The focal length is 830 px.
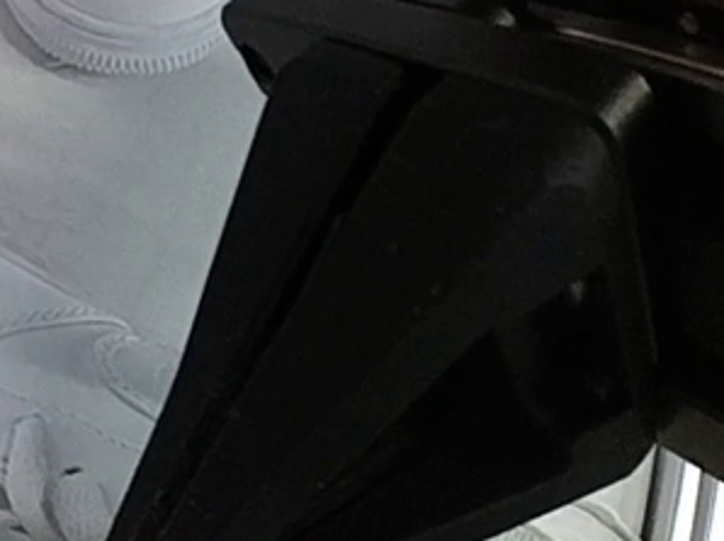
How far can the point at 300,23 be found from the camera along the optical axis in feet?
0.35

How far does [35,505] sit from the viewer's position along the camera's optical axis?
117 mm

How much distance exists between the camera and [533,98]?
82 millimetres

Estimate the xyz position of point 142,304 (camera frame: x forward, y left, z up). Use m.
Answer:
(0.226, 0.062, -0.009)

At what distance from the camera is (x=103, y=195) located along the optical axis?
0.23 metres

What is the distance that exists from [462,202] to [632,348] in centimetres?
3.4

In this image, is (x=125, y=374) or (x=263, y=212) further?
(x=125, y=374)

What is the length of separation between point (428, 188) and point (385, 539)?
48 millimetres

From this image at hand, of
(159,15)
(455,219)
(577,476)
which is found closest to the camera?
(455,219)

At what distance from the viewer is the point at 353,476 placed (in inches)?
4.33

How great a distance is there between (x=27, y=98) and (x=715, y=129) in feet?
0.66

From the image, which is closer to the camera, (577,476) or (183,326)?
(577,476)

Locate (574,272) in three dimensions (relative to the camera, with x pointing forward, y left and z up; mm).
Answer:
(85, -22, 0)

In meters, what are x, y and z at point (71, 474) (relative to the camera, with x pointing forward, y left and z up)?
(0.124, 0.046, -0.033)

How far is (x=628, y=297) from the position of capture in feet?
0.30

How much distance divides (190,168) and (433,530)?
16.5 cm

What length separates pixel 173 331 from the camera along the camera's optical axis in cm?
22.8

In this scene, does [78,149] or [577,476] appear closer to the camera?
[577,476]

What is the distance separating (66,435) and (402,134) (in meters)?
0.08

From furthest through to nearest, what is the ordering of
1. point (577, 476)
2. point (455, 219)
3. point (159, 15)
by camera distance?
point (159, 15)
point (577, 476)
point (455, 219)

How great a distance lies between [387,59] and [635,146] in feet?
0.10

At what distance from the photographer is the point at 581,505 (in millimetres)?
266

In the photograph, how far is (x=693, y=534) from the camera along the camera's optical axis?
0.27 metres
